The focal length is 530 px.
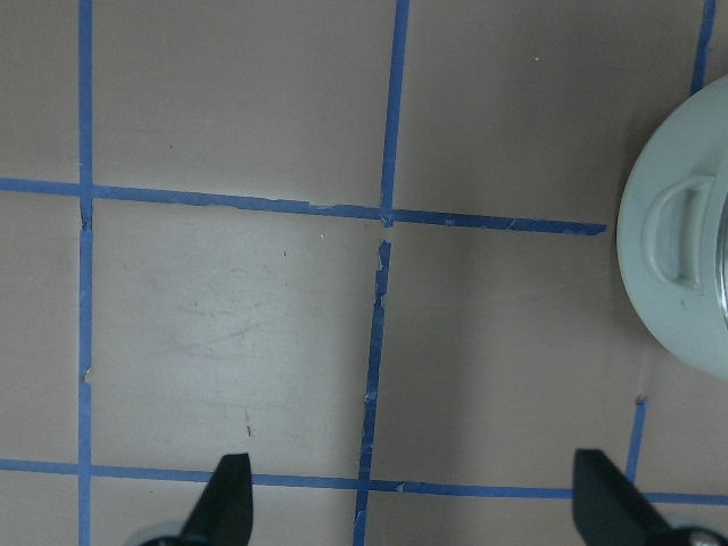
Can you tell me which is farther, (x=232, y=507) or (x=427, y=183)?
(x=427, y=183)

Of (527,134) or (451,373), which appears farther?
(451,373)

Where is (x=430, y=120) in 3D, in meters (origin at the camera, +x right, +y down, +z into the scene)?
(0.050, -0.123, 0.418)

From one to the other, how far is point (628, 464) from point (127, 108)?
1.703 feet

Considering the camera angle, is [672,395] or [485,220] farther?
[672,395]

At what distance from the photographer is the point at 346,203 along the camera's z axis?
42.6cm

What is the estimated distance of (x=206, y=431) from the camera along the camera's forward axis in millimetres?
451

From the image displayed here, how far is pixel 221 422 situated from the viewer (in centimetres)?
45.0

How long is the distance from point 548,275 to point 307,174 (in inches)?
8.52

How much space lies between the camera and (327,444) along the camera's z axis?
1.499 feet

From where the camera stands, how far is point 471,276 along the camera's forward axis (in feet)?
1.441

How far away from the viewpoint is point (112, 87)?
1.327 feet

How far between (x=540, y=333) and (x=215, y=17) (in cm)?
36.3

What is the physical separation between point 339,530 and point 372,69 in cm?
39.3

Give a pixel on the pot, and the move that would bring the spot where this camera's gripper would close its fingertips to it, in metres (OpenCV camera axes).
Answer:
[671,262], offset (0.181, -0.066, 0.175)

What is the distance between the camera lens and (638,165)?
0.397m

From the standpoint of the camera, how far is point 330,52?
0.407 metres

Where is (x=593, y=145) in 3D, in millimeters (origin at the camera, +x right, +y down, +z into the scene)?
(183, -105, 426)
